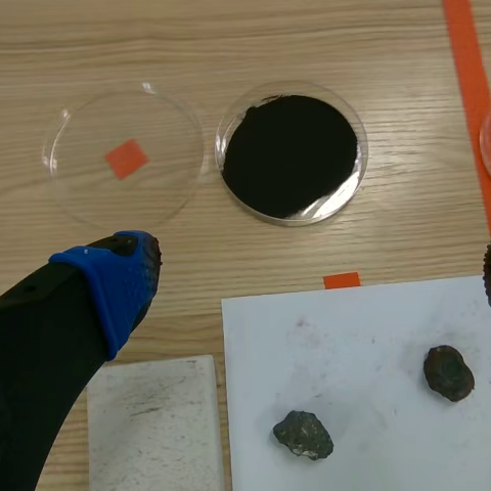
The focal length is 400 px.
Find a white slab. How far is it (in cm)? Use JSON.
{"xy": [151, 425], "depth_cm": 19.4}
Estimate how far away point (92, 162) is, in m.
0.24
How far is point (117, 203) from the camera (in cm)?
23.2
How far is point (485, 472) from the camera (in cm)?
20.6
